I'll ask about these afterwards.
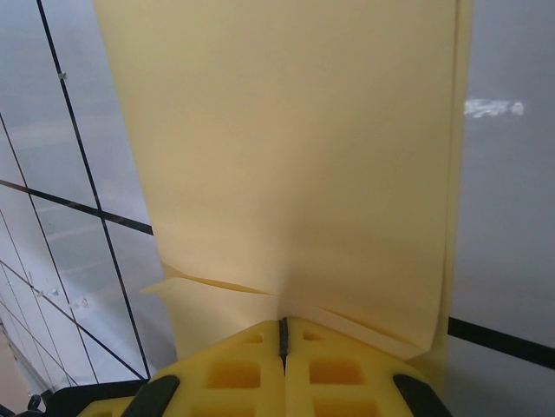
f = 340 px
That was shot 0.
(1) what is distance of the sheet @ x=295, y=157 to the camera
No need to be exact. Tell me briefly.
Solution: The scene depth at the sheet @ x=295, y=157 is 7 cm.
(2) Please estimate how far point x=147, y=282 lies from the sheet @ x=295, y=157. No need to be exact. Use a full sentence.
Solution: Measured in 3D, the distance from point x=147, y=282 to the sheet @ x=295, y=157 is 10 cm.
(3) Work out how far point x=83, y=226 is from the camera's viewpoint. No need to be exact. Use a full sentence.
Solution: From the viewpoint of this photo, point x=83, y=226 is 17 cm away.
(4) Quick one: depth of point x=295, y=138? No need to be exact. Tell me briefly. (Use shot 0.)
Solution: The z-distance from the camera to point x=295, y=138 is 7 cm.
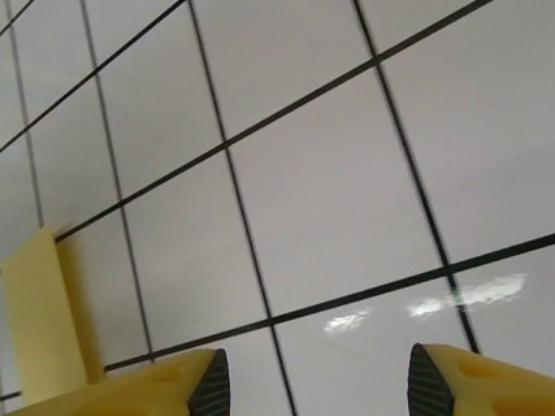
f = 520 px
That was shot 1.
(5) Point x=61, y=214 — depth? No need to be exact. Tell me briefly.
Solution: Point x=61, y=214 sits 39 cm from the camera.
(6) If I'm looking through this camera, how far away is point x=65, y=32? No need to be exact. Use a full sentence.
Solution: The distance from the camera to point x=65, y=32 comes out to 39 cm.
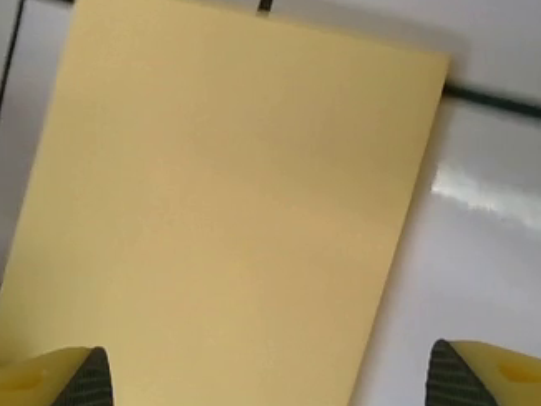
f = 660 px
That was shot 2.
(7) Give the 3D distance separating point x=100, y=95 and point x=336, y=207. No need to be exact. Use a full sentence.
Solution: The actual distance between point x=100, y=95 and point x=336, y=207 is close to 7 cm.
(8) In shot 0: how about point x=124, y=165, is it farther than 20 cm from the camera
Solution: No.
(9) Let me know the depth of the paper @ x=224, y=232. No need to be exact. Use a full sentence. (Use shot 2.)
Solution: From where the picture was taken, the paper @ x=224, y=232 is about 16 cm away.
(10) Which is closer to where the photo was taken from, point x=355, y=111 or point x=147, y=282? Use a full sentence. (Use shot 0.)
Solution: Of point x=355, y=111 and point x=147, y=282, nearest the camera position is point x=355, y=111.
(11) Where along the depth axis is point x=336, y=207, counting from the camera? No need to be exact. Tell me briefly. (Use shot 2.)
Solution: The distance from the camera to point x=336, y=207 is 15 cm.
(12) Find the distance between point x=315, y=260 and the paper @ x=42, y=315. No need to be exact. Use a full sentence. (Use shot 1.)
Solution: Point x=315, y=260 and the paper @ x=42, y=315 sit about 25 cm from each other.
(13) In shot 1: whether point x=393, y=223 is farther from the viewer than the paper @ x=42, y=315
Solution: No.
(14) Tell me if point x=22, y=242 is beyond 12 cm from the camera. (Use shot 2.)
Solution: Yes.
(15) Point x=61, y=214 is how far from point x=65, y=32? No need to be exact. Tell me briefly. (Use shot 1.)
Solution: The estimated distance from point x=61, y=214 to point x=65, y=32 is 14 cm.
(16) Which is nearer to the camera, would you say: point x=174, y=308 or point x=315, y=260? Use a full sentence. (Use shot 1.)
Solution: In the depth comparison of point x=174, y=308 and point x=315, y=260, the closer one is point x=315, y=260.
